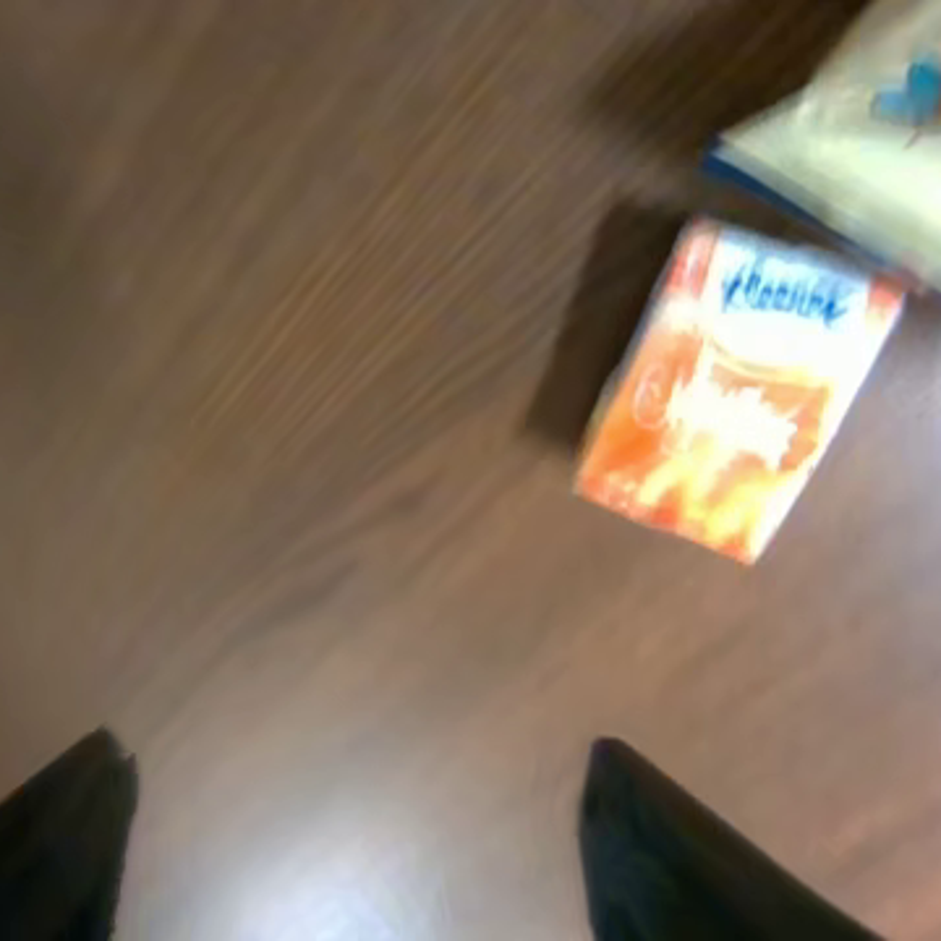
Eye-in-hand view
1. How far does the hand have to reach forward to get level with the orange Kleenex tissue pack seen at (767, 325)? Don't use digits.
One hundred twenty-eight millimetres.
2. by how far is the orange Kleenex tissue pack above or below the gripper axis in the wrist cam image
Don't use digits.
Up: eighteen millimetres.
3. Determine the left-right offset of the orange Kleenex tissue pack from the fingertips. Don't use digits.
Right: ninety-nine millimetres.
